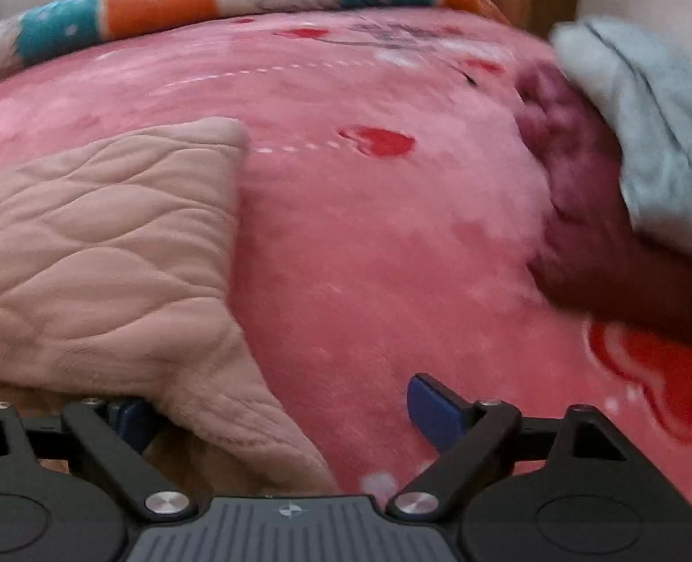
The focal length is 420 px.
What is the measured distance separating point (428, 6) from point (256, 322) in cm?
96.9

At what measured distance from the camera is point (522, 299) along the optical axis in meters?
0.188

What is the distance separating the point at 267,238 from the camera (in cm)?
21.1

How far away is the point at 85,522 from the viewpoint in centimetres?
4.4

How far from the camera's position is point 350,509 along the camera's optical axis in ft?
0.189

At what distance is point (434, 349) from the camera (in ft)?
0.549

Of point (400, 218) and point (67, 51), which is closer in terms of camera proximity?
point (400, 218)

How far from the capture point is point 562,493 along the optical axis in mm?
56

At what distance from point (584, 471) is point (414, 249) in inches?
6.16

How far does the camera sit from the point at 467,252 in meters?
0.210

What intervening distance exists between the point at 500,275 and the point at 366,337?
0.078m

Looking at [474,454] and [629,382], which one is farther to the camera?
[629,382]

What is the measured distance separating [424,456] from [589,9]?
1.847 metres

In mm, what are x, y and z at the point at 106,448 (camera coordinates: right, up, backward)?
(-44, -32, -65)

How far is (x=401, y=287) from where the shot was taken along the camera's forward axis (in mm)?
191

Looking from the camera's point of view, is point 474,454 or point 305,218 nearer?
point 474,454

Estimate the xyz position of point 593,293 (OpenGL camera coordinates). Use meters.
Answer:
(0.117, -0.006, -0.175)

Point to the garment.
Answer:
(77, 257)
